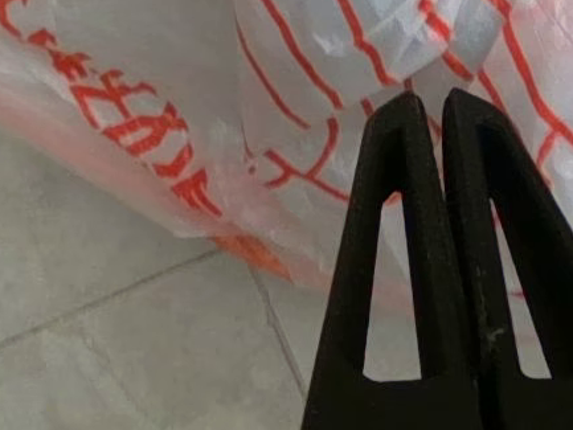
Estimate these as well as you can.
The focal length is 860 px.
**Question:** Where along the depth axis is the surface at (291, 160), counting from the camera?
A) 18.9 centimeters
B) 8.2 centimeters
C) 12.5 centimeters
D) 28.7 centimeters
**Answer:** A) 18.9 centimeters

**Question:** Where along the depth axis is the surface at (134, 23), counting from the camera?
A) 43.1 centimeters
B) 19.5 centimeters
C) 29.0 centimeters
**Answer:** B) 19.5 centimeters

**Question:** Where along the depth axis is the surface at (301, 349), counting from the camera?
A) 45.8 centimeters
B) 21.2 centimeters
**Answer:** A) 45.8 centimeters

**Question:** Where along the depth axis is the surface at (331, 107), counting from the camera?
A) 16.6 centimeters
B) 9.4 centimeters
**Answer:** A) 16.6 centimeters

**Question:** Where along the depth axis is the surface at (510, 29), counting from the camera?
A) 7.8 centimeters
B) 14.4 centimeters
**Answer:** B) 14.4 centimeters

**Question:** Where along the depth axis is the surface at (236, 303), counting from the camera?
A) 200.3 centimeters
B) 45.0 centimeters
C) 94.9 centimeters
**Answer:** B) 45.0 centimeters

